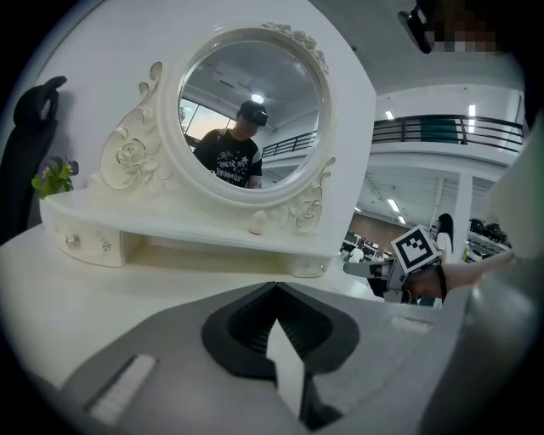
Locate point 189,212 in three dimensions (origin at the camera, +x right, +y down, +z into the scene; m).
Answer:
(-0.189, -0.010, 0.256)

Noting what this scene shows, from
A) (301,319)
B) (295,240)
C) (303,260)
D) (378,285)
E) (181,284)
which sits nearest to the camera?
(301,319)

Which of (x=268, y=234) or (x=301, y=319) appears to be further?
(x=268, y=234)

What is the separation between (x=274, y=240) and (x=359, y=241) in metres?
5.18

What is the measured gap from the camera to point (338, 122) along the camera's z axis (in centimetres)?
42.1

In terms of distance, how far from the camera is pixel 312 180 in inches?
15.95

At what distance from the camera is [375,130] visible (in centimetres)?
201.2

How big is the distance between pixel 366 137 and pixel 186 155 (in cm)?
87.9

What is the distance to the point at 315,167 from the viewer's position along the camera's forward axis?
15.62 inches

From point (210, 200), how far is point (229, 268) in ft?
0.54

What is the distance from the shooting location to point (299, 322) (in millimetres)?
73

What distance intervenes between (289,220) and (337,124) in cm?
43.4

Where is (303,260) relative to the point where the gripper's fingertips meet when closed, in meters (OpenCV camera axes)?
(0.072, 0.064, 0.223)

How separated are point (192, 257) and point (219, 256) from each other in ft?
0.22

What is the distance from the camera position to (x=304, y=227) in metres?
0.45

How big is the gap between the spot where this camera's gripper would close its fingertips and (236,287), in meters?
0.17

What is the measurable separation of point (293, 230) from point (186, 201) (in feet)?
1.07

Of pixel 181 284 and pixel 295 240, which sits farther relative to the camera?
pixel 295 240

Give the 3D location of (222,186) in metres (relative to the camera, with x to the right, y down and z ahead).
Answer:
(-0.116, -0.070, 0.274)

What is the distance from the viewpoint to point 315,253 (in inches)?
12.43

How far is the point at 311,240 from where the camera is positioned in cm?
49.8

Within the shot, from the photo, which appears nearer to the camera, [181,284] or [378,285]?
[181,284]

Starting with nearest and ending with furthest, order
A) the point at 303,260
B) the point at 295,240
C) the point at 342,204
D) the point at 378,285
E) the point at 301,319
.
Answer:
1. the point at 301,319
2. the point at 378,285
3. the point at 303,260
4. the point at 295,240
5. the point at 342,204

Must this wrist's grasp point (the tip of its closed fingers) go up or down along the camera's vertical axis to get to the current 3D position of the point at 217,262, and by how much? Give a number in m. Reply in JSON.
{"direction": "down", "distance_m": 0.052}

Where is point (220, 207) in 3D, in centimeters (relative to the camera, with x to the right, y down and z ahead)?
(-12.5, -2.3, 28.8)

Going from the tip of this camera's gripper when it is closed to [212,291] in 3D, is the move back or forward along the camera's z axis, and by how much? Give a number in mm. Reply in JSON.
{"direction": "forward", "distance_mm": 83}

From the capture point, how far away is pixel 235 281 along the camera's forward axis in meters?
0.24
